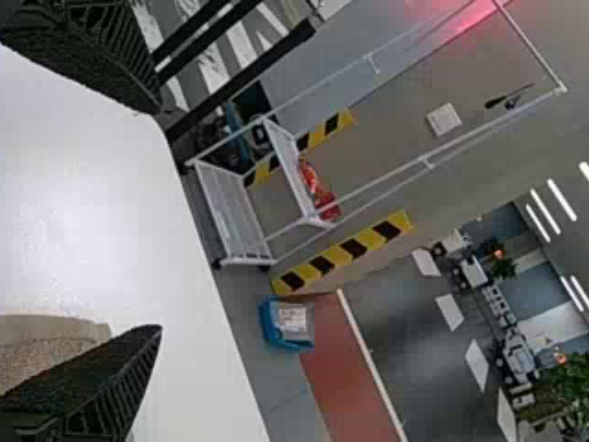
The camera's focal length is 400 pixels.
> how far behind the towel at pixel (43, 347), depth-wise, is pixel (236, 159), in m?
Roughly 2.19 m.
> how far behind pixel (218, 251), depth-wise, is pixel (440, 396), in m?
Roughly 1.87 m.
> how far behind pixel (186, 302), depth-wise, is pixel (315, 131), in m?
Roughly 1.78 m.
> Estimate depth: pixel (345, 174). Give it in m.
Approximately 2.02 m.
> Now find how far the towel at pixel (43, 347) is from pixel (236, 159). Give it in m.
Estimated: 2.24 m.
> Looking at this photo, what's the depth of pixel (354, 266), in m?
It's roughly 2.22 m from the lens.
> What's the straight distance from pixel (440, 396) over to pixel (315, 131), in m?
Around 3.01 m, point to point.
